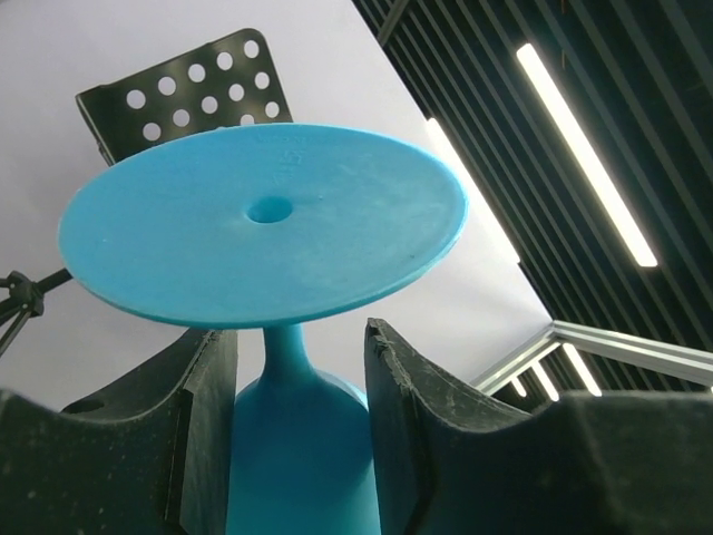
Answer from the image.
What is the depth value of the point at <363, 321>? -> I'd estimate 86.2 centimeters.
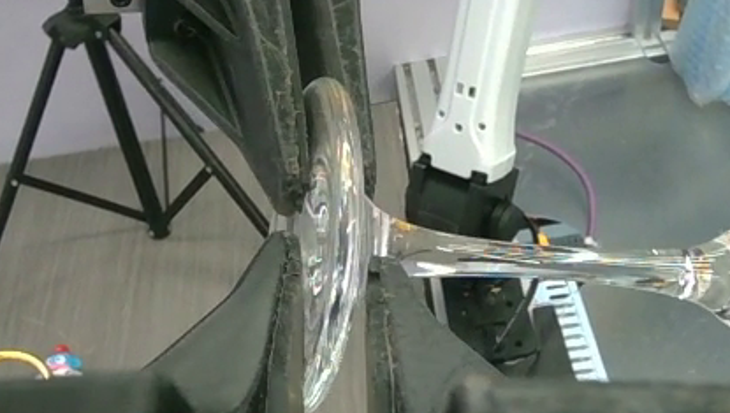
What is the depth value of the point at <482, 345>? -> I'd estimate 65.7 centimeters.
